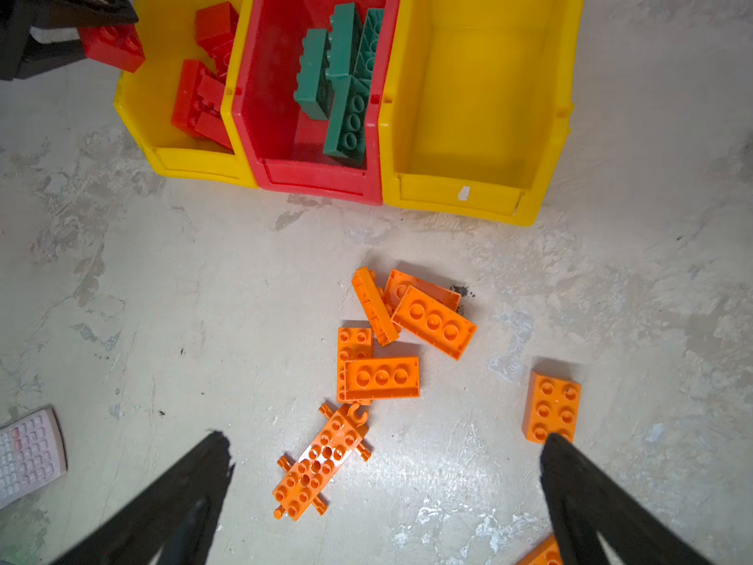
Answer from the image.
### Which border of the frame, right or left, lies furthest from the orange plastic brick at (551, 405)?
left

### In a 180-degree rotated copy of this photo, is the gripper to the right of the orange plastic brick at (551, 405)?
yes

